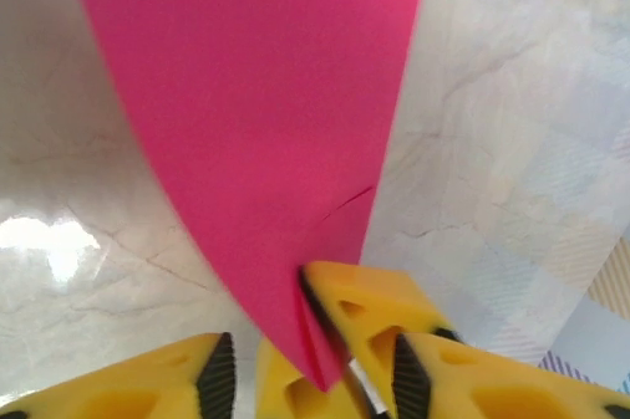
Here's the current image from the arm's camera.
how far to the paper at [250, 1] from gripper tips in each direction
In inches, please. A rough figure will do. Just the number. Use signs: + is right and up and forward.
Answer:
(-1, 2, 2)
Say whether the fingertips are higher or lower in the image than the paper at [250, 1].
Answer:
lower
